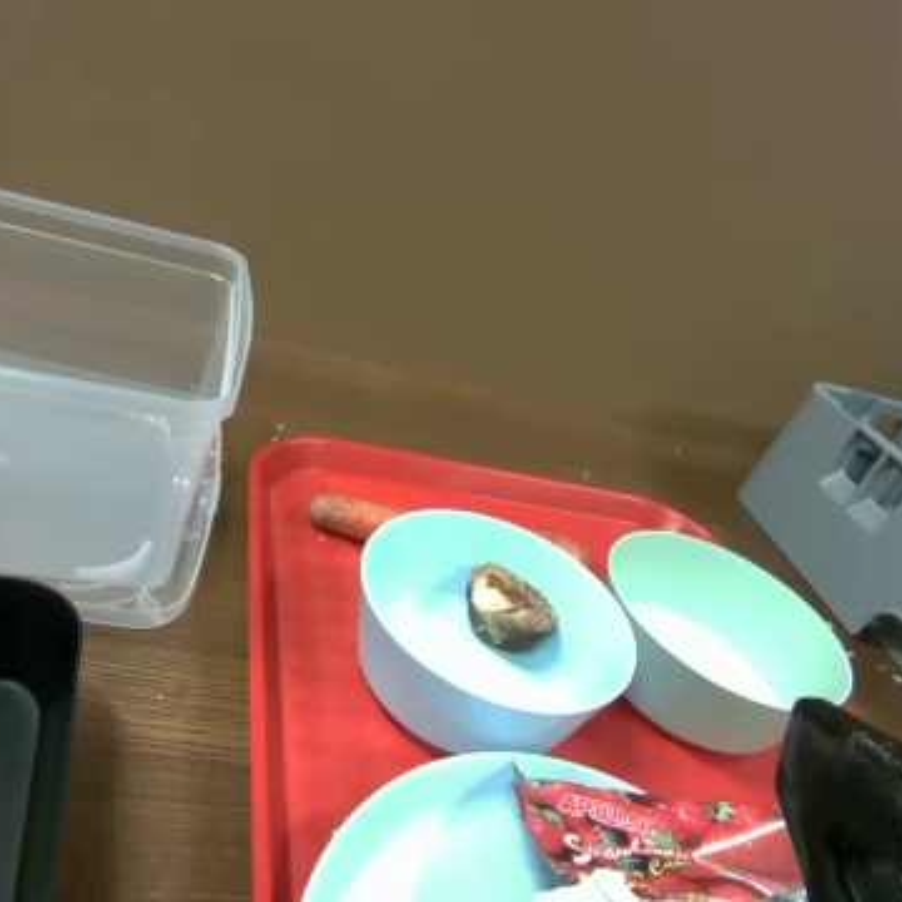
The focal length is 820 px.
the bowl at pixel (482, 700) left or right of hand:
right
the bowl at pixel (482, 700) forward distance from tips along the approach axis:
6 in
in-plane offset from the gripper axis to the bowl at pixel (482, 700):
1 in to the right; 5 in down
